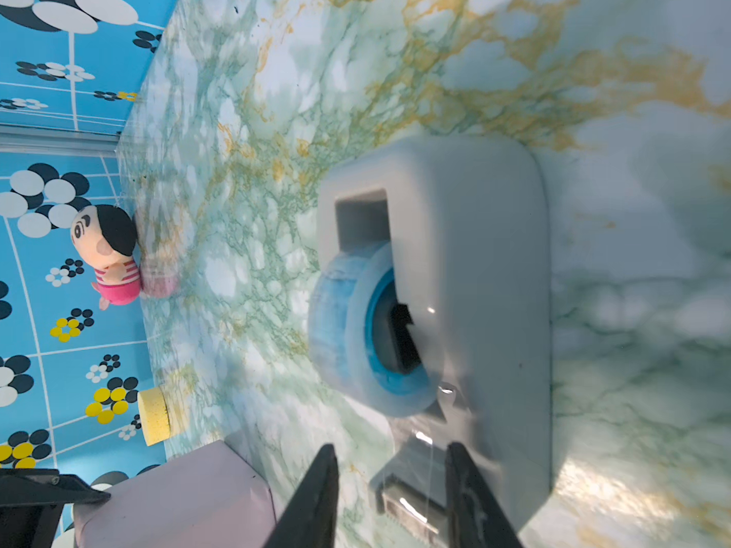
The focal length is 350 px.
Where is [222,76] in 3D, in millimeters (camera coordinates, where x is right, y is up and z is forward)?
(-108, 141, 265)

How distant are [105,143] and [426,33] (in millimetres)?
857

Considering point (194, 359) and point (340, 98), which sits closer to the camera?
point (340, 98)

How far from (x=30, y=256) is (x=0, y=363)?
7.54 inches

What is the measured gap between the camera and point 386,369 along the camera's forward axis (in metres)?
0.09

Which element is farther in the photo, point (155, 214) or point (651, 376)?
point (155, 214)

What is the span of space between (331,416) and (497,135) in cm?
17.4

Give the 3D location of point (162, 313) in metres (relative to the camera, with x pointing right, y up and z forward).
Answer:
(-0.314, -0.057, 0.554)

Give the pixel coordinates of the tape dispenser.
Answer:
(471,232)

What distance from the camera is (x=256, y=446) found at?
1.053ft

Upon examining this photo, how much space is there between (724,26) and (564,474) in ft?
0.39

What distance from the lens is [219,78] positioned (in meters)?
0.27

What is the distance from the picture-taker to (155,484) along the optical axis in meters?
0.33

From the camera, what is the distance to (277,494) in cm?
30.0

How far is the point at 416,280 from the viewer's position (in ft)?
0.26

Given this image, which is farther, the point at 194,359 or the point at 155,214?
the point at 155,214

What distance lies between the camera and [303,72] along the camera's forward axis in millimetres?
186

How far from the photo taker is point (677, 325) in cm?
8.2
